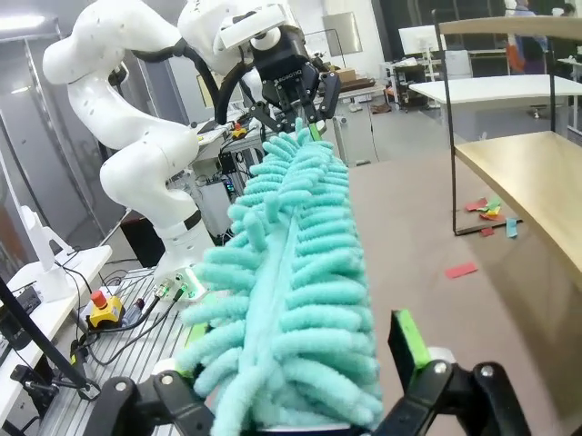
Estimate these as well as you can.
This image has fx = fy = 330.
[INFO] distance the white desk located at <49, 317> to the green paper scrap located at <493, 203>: 1079 mm
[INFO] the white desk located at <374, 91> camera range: 1824 mm
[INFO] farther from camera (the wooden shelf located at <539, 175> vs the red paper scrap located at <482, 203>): The red paper scrap
